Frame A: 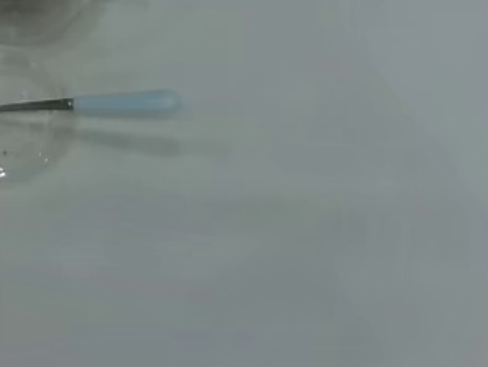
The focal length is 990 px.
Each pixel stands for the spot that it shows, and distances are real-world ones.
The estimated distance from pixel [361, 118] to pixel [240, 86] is 7.2 cm.
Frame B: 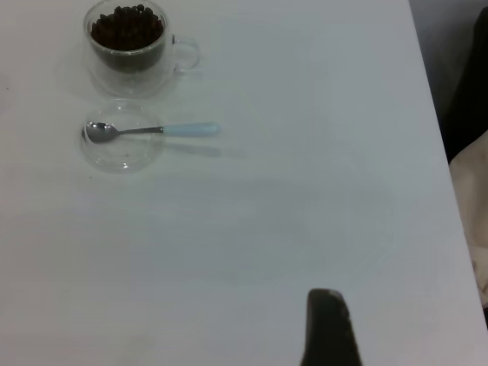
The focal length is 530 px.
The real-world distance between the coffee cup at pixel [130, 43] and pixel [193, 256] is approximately 23.3 cm.
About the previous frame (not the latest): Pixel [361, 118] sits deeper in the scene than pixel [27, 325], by 9.2 cm.
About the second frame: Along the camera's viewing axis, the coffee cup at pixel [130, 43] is 54.8 cm out.
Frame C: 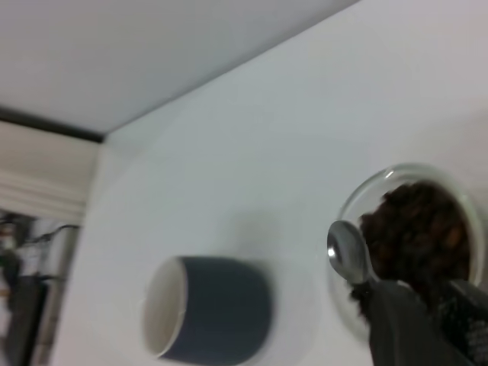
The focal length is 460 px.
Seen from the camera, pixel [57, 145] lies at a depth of 90.8 cm.
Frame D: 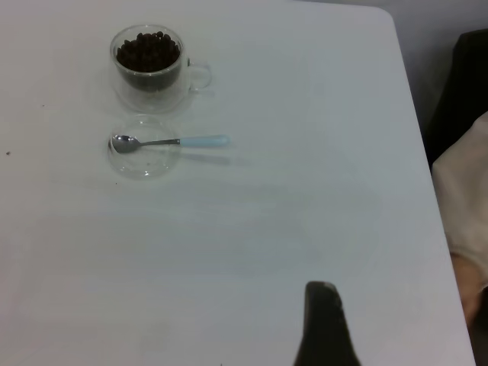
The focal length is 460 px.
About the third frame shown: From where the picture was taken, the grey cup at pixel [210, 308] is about 35.7 cm away.
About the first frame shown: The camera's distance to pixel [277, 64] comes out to 59.0 cm.
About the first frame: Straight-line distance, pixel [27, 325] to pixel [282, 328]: 12.7 cm.
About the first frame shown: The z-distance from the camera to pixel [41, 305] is 49.2 cm.
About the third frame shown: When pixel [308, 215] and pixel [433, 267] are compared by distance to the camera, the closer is pixel [433, 267].
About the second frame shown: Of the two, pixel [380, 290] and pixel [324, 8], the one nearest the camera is pixel [380, 290].
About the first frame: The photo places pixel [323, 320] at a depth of 50.7 cm.
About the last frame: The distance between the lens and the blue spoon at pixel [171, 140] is 55.9 cm.
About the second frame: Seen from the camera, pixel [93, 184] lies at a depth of 51.6 cm.
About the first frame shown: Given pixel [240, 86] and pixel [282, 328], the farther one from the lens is pixel [240, 86].
